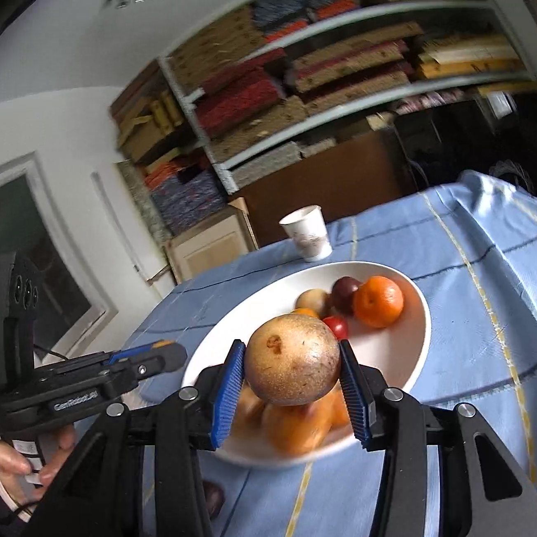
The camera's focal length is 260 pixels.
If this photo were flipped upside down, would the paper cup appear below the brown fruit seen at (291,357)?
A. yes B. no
A.
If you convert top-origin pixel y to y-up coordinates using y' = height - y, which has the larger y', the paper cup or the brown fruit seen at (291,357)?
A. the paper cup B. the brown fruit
A.
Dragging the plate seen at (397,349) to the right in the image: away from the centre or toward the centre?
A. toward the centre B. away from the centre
B.
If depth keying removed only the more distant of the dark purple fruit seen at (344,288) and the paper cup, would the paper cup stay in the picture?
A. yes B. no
B.
